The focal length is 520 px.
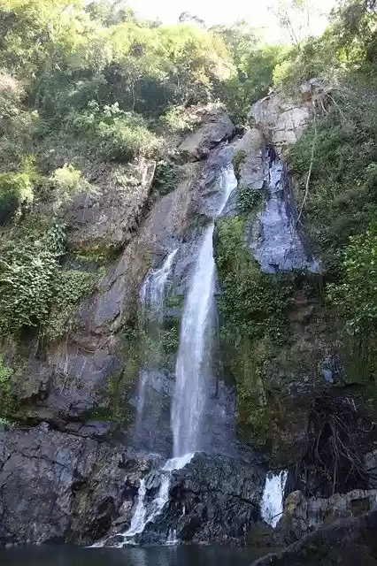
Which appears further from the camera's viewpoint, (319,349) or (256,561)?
(319,349)

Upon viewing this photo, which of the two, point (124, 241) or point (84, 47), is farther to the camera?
point (84, 47)

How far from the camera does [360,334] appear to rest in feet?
36.9

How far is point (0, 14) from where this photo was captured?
80.5 ft

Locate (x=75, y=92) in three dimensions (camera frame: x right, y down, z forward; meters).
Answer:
(-4.94, -8.34, 22.77)

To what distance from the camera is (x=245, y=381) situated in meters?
12.9

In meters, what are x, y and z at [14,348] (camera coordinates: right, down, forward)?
(-5.31, 2.01, 15.91)

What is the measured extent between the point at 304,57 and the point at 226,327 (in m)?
11.9

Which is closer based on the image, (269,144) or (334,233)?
(334,233)

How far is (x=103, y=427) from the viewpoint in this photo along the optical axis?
14.0 meters

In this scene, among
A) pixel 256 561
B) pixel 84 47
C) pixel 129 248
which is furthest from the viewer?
pixel 84 47

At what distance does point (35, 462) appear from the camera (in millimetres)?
13227

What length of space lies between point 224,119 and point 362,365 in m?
14.8

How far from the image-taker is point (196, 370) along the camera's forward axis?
13.9 m

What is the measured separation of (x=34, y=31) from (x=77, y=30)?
2028 mm

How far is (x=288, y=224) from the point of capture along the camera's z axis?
14266 millimetres

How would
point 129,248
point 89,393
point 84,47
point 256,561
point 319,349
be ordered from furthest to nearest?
point 84,47 → point 129,248 → point 89,393 → point 319,349 → point 256,561

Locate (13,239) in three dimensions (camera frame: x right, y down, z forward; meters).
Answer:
(-5.97, -1.50, 17.78)

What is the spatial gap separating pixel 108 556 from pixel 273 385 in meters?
4.99

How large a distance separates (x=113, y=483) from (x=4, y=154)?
13.9 meters

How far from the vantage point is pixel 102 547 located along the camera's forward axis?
10945mm

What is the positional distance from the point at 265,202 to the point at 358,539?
9.94 metres

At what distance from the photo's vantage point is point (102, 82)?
2294cm
